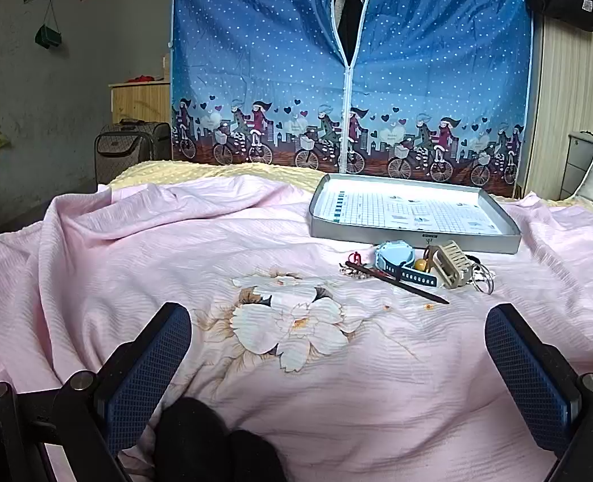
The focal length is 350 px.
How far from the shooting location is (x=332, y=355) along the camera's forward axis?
268mm

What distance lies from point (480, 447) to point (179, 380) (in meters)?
0.227

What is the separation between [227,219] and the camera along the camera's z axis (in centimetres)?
51.0

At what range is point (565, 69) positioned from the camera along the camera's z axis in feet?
3.400

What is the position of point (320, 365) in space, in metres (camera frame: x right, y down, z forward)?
(0.017, 0.097, 0.260)

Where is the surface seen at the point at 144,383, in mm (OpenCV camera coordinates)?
(-41, 38, 81)

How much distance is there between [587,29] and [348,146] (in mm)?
1205

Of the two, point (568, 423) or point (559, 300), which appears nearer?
point (568, 423)

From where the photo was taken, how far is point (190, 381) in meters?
0.242

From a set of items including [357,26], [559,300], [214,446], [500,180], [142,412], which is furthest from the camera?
[500,180]

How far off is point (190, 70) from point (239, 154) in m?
0.425

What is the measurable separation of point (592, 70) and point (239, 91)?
1585 mm

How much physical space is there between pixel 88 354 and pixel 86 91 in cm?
258.9

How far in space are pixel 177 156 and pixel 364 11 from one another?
100.2 centimetres

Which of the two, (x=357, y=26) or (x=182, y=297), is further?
(x=357, y=26)

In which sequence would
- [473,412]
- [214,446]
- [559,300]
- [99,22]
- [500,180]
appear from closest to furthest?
[214,446], [473,412], [559,300], [500,180], [99,22]

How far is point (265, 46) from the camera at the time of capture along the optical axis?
1.196 m

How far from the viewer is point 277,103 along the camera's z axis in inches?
50.17

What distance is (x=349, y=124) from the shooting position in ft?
4.121

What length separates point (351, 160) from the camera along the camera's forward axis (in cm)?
131.8

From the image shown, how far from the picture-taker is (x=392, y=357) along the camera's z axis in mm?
270

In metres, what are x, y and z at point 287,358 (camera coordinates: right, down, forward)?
(-0.008, 0.091, 0.260)

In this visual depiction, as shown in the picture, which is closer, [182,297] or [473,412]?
[473,412]
